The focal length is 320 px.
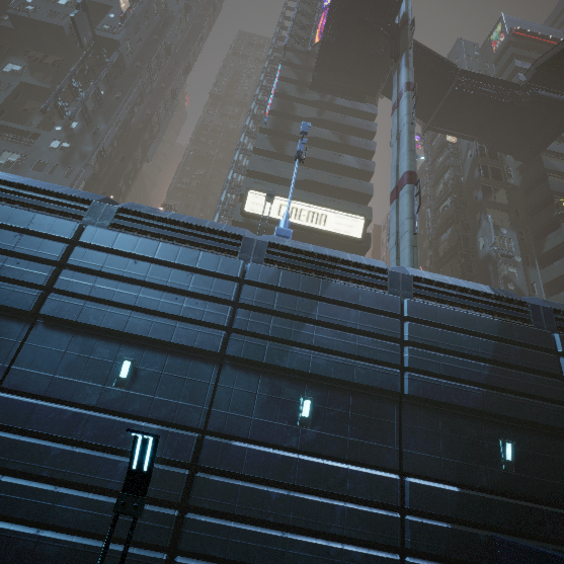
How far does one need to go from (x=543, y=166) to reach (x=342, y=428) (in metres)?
37.9

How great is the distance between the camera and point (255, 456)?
29.4ft

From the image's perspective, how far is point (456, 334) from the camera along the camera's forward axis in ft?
39.3

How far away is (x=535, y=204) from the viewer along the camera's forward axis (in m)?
34.3

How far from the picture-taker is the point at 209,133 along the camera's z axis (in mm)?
72234

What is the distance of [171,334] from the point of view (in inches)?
399

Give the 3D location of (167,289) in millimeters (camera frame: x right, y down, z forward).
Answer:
(-3942, 258, 10926)

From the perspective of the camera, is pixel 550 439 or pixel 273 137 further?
pixel 273 137

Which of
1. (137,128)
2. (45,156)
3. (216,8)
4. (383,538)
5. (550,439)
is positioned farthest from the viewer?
(216,8)

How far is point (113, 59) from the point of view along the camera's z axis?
34738mm

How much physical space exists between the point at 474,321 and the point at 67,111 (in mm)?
36609

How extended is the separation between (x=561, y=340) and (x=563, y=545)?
6.71m

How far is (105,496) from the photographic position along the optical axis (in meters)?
7.95

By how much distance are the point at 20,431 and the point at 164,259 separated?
21.2 ft

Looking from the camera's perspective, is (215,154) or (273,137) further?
(215,154)

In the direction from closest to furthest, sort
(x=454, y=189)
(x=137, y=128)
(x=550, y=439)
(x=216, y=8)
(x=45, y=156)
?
(x=550, y=439) < (x=45, y=156) < (x=454, y=189) < (x=137, y=128) < (x=216, y=8)

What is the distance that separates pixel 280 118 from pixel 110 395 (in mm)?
32248

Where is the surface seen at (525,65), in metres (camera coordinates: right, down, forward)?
(30.24, -26.97, 43.34)

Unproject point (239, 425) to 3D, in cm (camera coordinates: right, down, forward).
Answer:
(-129, 431, 944)

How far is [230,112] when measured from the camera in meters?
75.0

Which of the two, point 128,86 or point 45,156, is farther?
point 128,86

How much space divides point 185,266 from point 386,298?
7407 mm

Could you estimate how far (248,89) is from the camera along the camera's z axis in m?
77.7
